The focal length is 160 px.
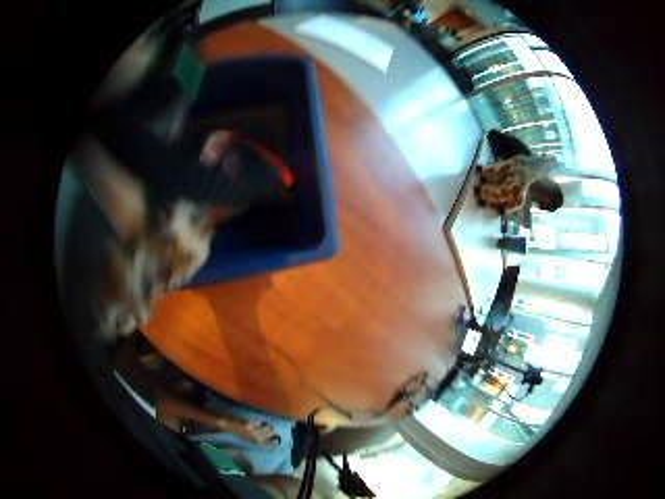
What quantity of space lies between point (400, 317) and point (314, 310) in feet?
0.671

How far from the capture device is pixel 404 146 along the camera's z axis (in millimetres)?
297

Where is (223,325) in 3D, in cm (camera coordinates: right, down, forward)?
(-17.0, 12.7, 18.2)

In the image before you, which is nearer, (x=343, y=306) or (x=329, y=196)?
(x=329, y=196)

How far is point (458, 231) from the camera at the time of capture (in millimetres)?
376

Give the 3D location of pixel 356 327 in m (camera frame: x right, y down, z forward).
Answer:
(0.036, 0.165, 0.271)

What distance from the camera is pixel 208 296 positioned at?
0.174 m

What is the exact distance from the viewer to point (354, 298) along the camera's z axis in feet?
0.870

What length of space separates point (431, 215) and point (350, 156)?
0.785ft

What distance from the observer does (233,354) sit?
186 millimetres

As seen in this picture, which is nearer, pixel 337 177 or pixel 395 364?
pixel 337 177

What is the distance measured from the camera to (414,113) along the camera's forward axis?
30.6 cm

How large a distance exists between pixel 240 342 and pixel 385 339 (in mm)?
292

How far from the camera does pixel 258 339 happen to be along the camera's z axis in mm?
203

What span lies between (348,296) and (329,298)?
0.034 meters

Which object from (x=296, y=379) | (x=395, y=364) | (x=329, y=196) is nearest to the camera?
(x=329, y=196)

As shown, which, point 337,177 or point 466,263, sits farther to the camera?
point 466,263

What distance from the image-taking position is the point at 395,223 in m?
0.292

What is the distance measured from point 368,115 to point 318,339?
0.431m

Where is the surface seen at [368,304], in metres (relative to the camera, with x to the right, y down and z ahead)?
(0.059, 0.121, 0.279)

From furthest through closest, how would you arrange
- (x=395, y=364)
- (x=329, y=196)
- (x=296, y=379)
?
(x=395, y=364) > (x=296, y=379) > (x=329, y=196)

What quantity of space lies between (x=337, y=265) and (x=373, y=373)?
30.5 cm

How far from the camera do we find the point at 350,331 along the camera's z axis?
26.7cm
